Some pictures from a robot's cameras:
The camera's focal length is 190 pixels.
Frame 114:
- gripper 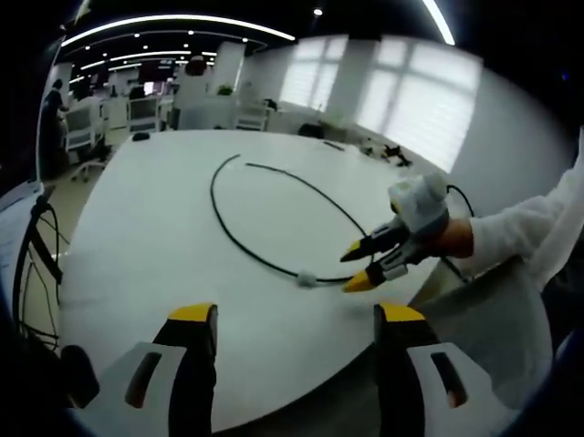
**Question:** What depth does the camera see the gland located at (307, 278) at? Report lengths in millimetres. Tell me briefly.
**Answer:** Looks like 301 mm.

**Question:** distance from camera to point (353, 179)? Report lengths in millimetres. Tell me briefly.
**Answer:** 838 mm.

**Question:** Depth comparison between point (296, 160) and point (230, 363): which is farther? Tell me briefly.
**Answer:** Point (296, 160), by depth.

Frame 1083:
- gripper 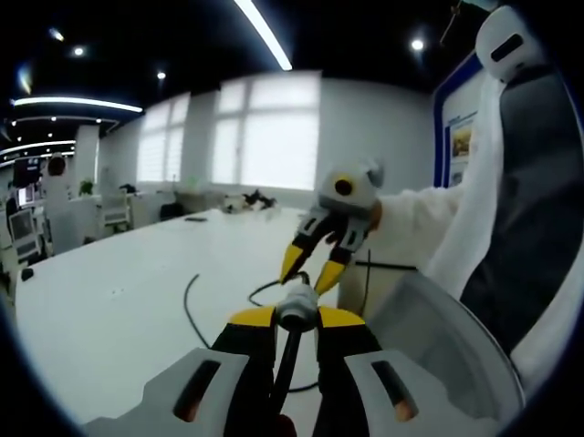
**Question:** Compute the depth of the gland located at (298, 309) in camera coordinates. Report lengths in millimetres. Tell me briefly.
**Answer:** 94 mm or so.

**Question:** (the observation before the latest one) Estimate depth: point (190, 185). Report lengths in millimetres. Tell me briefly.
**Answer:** Close to 450 mm.

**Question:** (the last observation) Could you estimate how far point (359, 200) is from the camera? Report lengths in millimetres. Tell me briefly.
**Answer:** That's 238 mm.

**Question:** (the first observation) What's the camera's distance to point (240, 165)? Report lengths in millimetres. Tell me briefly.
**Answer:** Somewhere near 629 mm.

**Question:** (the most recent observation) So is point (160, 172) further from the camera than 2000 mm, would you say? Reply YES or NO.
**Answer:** YES

